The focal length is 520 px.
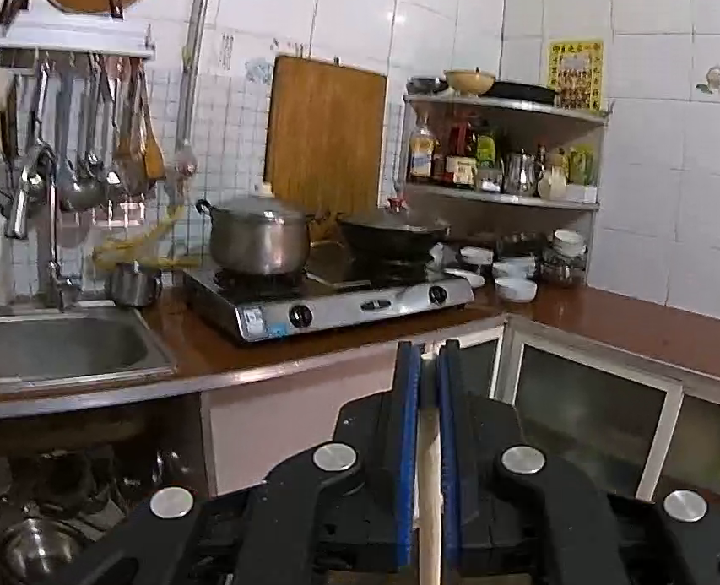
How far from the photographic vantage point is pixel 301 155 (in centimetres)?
156.0

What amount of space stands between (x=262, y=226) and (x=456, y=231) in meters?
1.076

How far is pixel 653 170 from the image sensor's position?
1583 millimetres

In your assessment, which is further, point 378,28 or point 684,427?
point 378,28

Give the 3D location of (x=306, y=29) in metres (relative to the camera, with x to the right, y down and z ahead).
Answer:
(-0.184, -0.807, 1.476)

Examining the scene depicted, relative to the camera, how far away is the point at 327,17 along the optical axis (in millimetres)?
1506

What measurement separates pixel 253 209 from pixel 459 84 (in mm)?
907

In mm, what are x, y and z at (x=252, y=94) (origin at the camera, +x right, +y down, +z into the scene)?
(-326, -569, 1430)

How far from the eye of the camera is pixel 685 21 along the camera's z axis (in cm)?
137.2

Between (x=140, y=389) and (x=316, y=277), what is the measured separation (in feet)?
1.922

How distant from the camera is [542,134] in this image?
181.9 cm

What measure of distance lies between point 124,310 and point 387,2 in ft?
4.315

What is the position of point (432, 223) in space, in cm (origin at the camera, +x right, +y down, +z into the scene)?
(19.8, -18.9, 140.9)

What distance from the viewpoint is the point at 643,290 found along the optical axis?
1673 mm

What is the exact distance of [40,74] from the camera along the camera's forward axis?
0.987 m

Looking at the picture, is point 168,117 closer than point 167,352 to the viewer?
No

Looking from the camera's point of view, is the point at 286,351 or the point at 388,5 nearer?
the point at 286,351

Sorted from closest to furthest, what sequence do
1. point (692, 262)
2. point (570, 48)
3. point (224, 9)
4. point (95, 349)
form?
point (95, 349) → point (224, 9) → point (692, 262) → point (570, 48)

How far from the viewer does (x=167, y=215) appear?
135.2 cm

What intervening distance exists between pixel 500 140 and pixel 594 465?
1214mm

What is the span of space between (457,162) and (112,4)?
4.031ft

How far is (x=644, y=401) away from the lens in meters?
1.163

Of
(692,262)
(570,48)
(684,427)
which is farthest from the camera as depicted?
(570,48)
